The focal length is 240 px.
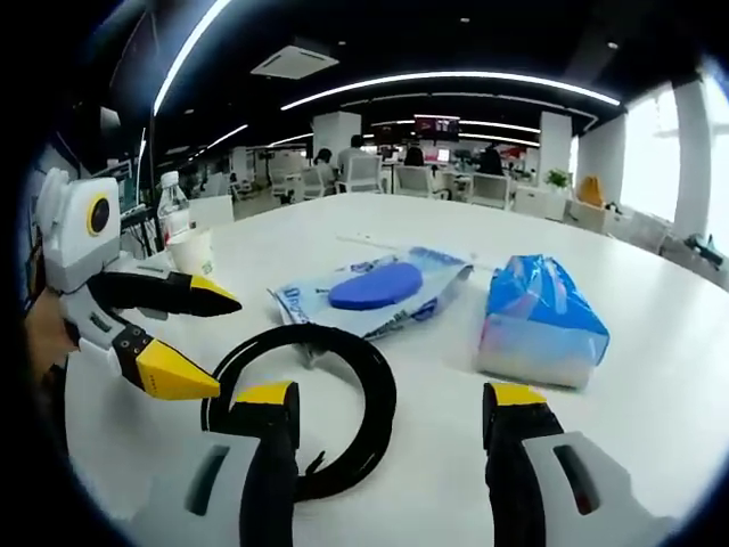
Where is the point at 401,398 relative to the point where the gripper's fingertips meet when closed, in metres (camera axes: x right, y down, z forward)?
(0.000, 0.027, 0.024)

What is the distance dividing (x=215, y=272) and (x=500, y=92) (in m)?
4.727

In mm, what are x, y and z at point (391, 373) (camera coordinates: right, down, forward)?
(3, 57, 139)

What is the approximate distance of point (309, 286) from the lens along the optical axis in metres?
0.252

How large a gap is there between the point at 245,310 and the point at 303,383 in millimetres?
137

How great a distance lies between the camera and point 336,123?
11.178 ft

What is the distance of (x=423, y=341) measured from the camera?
0.207 metres

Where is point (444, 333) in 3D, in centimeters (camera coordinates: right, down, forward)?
(5.5, 5.0, 21.5)

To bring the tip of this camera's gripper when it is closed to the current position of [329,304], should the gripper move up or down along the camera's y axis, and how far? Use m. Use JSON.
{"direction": "up", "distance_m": 0.030}

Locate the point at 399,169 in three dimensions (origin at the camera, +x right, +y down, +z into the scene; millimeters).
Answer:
(124, -992, 2028)

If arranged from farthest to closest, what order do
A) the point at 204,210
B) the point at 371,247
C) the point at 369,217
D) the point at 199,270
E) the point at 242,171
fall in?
1. the point at 242,171
2. the point at 204,210
3. the point at 369,217
4. the point at 371,247
5. the point at 199,270

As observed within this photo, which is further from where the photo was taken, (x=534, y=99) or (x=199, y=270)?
(x=534, y=99)

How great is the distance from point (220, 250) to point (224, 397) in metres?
0.431

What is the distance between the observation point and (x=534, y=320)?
0.468ft

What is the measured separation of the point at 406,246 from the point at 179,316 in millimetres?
370

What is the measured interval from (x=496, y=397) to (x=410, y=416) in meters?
0.068

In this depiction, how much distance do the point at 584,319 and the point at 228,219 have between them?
2.169 meters

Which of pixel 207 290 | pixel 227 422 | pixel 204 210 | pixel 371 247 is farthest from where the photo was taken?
pixel 204 210

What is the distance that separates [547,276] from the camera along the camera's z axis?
0.167m

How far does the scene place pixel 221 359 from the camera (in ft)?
0.562

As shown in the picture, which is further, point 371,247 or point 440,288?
point 371,247

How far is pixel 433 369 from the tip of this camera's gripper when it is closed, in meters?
0.057

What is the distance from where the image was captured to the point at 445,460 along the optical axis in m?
0.107

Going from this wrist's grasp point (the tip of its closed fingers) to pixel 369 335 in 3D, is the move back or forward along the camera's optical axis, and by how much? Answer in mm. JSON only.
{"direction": "forward", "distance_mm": 70}

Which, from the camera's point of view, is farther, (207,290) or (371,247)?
(371,247)

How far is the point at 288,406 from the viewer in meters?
0.084

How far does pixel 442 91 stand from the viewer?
3221 millimetres
